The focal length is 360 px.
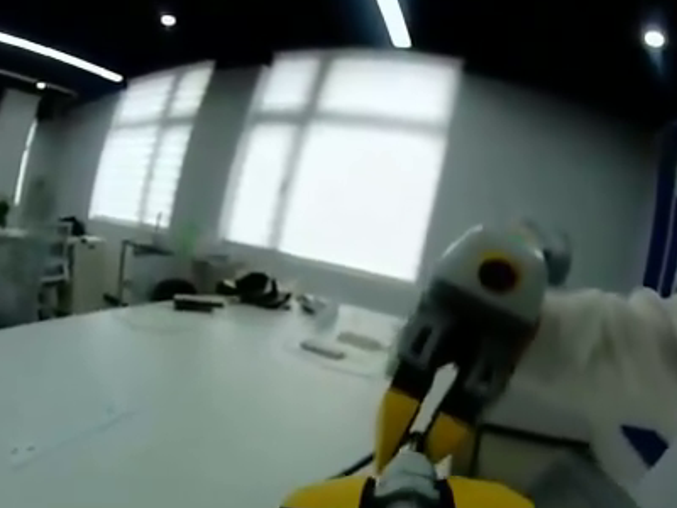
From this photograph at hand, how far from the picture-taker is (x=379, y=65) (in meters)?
2.558

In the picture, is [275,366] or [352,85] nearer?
[275,366]

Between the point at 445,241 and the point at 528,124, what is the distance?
1.067 metres

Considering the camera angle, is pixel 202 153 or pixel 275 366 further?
pixel 202 153

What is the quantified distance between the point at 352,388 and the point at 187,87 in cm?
349.3

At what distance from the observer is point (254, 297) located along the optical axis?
1633mm

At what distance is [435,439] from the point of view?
0.544 ft

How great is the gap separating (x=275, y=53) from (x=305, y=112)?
30.39 inches

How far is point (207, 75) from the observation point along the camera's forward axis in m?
3.086

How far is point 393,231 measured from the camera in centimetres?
250.1

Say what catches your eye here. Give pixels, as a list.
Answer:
- small grey-white cable gland (403, 486)

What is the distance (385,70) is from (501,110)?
3.098ft

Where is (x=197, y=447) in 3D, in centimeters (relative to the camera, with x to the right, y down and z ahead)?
(-25.3, 30.7, 50.5)

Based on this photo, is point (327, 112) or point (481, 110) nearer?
point (481, 110)

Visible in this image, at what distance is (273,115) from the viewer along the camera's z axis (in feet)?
9.289

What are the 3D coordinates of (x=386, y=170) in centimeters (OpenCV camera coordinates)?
(33.0, -61.1, 252.5)

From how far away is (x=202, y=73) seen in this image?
3108mm

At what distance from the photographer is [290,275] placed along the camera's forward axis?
275.4 centimetres
